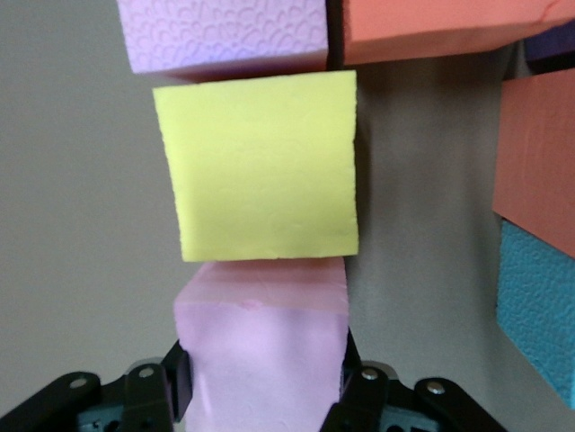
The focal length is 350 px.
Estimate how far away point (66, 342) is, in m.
0.22
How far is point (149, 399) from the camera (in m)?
0.10
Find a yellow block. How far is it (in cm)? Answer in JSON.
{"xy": [260, 148], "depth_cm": 11.1}
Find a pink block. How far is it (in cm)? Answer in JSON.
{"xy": [204, 38], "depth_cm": 10.0}
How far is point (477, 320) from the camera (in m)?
0.19
